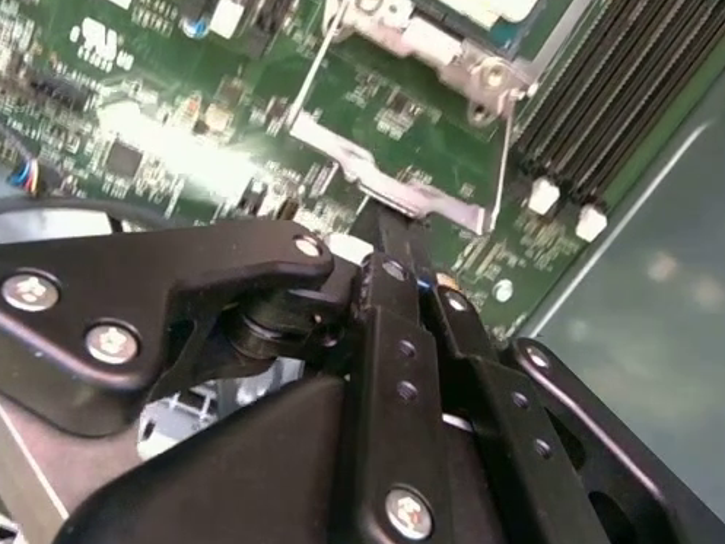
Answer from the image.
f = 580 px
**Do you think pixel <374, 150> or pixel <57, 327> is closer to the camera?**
pixel <57, 327>

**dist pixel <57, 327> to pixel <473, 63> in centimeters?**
15.9

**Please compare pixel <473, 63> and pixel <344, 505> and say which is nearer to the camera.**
pixel <344, 505>

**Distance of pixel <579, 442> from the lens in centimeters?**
10.6

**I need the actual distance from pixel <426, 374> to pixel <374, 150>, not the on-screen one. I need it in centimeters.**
12.8

